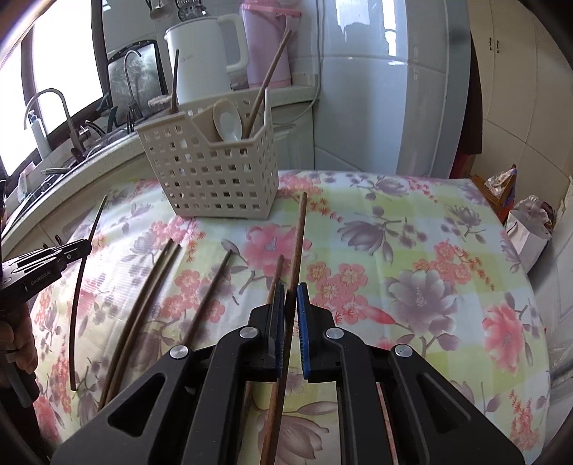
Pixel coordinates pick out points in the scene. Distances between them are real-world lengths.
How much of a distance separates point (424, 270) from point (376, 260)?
0.056 metres

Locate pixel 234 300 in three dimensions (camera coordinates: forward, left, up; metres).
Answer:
(0.200, 0.050, -0.061)

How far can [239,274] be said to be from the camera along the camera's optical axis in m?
0.222

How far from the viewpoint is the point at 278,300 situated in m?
0.101

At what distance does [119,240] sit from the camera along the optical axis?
279 mm

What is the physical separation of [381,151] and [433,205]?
0.813ft

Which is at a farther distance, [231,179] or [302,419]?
[231,179]

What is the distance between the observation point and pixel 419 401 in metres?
0.040

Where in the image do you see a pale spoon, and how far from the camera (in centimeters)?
(227, 123), 24.7 centimeters

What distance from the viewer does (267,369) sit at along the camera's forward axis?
64mm

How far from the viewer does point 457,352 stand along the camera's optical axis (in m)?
0.134

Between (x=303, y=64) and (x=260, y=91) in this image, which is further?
(x=303, y=64)

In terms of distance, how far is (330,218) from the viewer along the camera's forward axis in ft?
0.880

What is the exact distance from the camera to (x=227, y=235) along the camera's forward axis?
264 millimetres

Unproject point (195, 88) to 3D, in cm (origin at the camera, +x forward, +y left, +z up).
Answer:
(40.9, 22.1, 35.4)

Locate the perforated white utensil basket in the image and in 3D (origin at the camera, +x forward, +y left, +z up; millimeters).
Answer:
[215,175], at (232, 81, 68)

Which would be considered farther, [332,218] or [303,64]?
[303,64]

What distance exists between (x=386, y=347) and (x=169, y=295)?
21.9 cm

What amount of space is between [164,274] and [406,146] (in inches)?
20.29
